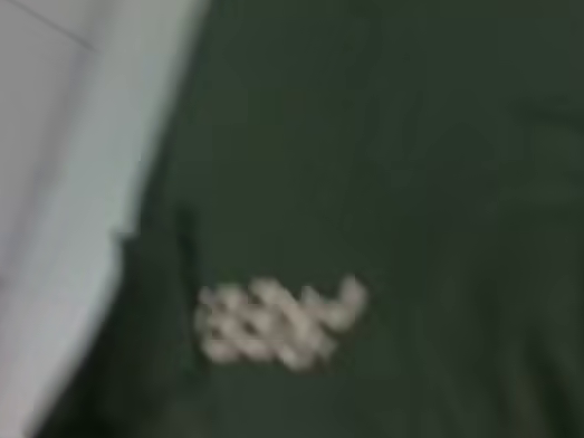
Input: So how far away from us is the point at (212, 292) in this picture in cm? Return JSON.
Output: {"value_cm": 54.0}
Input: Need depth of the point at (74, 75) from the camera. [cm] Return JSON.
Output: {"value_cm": 102.1}
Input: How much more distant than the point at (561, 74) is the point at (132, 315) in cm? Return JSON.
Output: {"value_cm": 25.1}
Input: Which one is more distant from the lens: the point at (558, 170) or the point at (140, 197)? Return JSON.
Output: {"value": "point at (140, 197)"}
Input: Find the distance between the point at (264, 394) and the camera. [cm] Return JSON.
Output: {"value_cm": 44.7}
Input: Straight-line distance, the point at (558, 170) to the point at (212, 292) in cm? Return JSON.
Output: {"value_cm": 29.2}
